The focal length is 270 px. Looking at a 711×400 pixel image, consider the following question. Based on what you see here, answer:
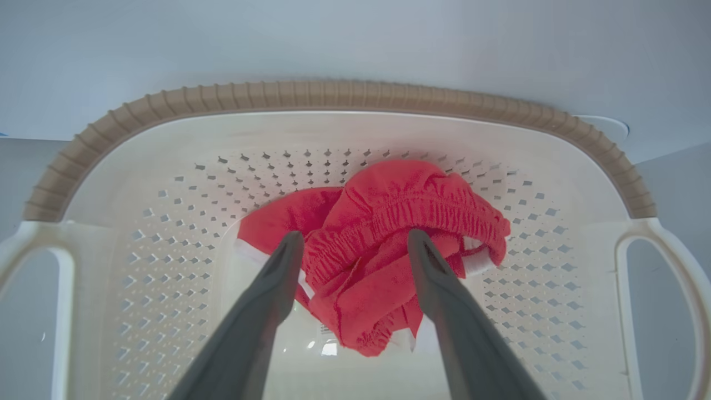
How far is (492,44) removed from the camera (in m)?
0.15

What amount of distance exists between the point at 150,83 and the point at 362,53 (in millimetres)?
147

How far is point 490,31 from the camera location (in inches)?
5.67

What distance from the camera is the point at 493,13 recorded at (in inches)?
5.19

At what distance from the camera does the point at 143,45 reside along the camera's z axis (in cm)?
14.5

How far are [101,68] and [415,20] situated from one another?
0.19m

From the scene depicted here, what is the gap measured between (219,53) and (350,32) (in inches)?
3.13

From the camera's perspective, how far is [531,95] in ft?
0.68

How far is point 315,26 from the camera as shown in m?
0.14

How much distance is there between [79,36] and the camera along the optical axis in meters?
0.13

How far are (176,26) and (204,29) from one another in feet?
0.04

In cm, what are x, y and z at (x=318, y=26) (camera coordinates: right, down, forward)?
(-2.1, -9.9, 13.9)

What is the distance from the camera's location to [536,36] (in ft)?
0.48

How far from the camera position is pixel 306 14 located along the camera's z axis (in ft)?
0.43

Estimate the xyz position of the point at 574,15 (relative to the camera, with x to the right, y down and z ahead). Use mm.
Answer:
(112, -103, 132)

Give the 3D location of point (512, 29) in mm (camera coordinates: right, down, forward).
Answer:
(85, -101, 142)

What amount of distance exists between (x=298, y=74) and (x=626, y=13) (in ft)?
0.61

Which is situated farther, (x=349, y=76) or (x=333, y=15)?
(x=349, y=76)

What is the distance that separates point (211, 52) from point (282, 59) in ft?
0.13
